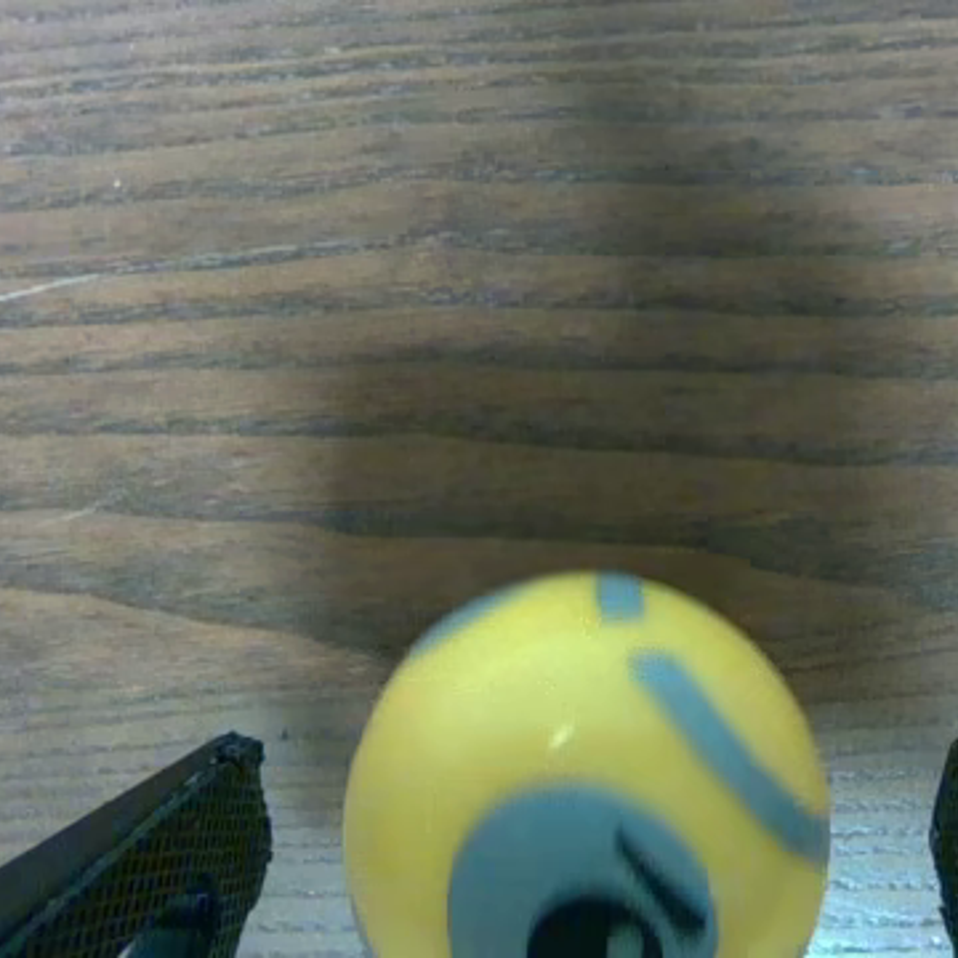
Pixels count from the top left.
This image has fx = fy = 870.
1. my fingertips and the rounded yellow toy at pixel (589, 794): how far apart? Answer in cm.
1.2
